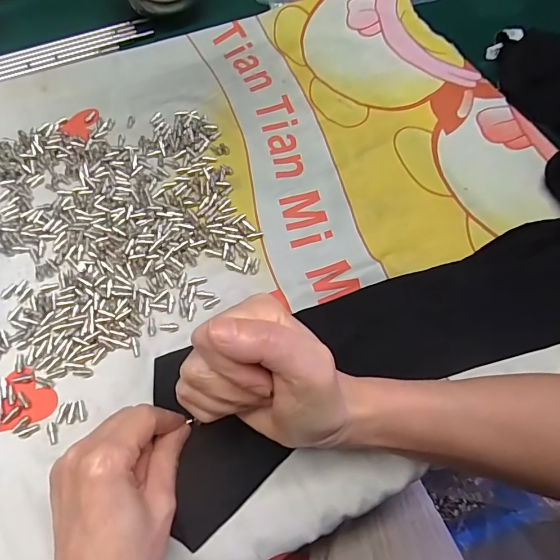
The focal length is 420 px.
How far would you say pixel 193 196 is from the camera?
335 millimetres

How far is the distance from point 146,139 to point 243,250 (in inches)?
5.61

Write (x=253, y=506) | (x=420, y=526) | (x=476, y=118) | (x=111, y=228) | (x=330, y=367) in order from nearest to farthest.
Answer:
(x=330, y=367) → (x=253, y=506) → (x=111, y=228) → (x=476, y=118) → (x=420, y=526)

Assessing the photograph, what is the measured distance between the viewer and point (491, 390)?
0.851 feet

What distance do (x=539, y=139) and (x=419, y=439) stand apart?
0.289 metres

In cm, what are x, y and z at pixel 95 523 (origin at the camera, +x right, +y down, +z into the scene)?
(-8.8, 11.3, 19.2)

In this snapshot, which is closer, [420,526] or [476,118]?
[476,118]

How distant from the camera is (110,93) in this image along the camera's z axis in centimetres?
36.9

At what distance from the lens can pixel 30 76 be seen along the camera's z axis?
0.355 metres

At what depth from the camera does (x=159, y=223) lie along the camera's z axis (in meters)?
0.319

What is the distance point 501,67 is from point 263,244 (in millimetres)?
289

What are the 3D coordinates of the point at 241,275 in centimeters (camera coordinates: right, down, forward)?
(-3.2, -0.5, 31.6)

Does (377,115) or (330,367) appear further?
(377,115)

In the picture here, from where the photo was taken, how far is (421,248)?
1.110 feet

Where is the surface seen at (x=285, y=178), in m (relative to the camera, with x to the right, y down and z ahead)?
(0.002, -0.087, 0.356)

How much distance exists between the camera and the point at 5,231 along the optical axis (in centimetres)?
30.3

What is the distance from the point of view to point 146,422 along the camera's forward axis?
0.226 metres

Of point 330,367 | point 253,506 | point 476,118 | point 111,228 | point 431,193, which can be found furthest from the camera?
point 476,118

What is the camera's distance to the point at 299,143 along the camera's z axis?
0.371 m

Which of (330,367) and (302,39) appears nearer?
(330,367)

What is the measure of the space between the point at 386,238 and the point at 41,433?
0.922ft

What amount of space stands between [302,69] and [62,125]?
23.7cm

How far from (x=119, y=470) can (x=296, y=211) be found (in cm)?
22.6
